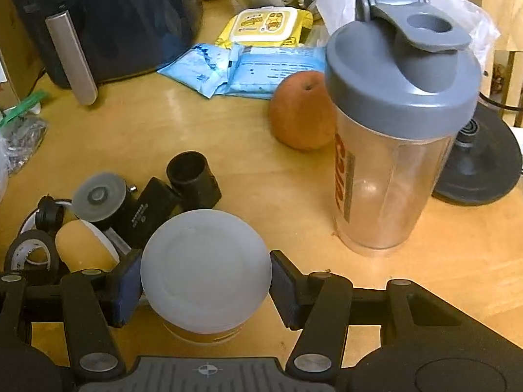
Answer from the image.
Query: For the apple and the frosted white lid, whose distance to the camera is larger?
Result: The apple.
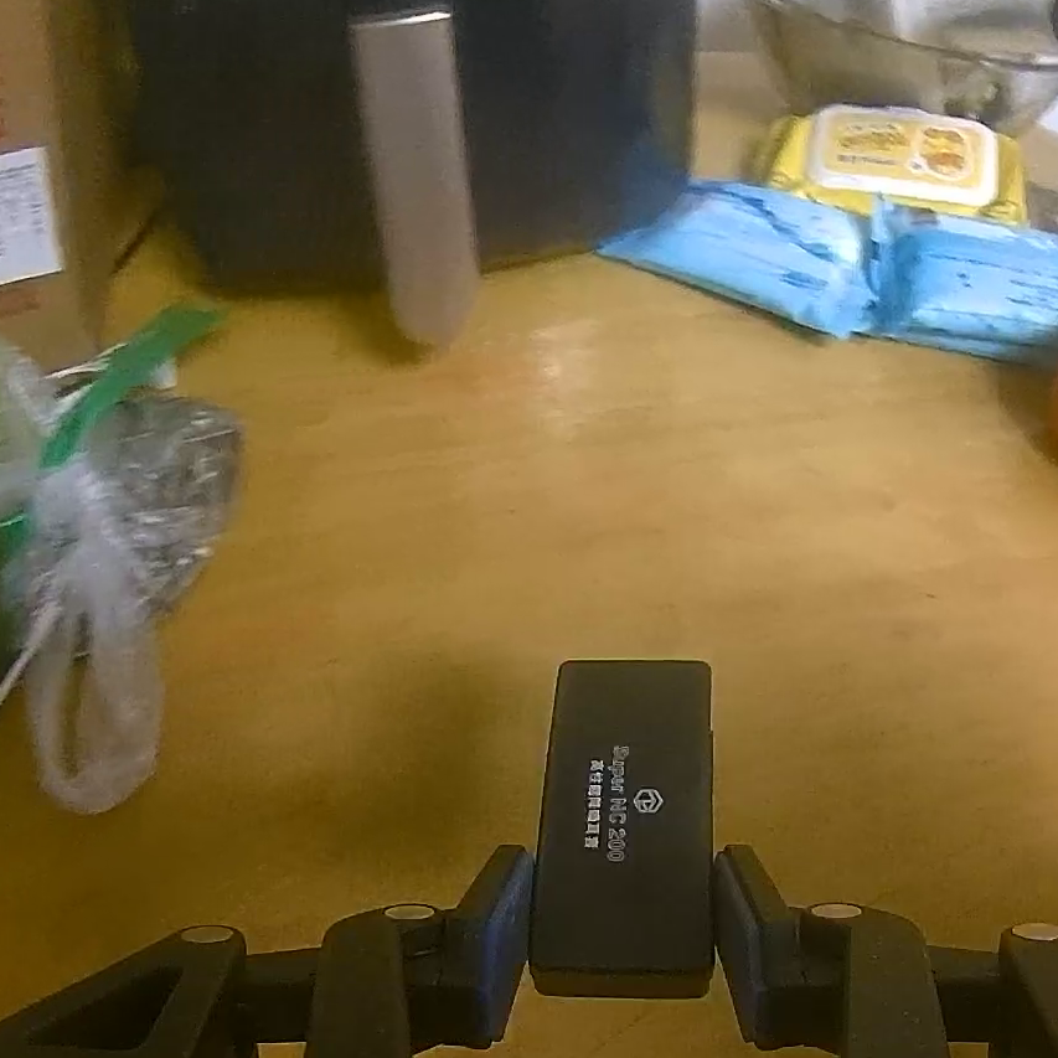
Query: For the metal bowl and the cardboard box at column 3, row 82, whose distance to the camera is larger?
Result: The metal bowl.
